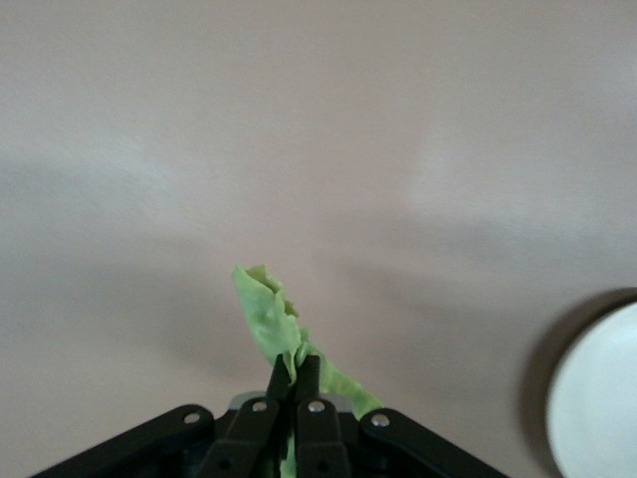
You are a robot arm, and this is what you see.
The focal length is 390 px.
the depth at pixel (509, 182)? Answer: 31.8cm
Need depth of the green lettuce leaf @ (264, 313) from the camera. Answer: 15.8cm
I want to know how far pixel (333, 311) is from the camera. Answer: 32.7cm
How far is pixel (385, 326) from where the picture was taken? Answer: 32.9cm
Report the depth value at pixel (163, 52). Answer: 30.2cm
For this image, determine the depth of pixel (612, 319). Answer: 31.0cm
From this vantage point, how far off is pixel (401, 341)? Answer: 33.1cm
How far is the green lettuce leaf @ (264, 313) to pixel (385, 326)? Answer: 19.3cm
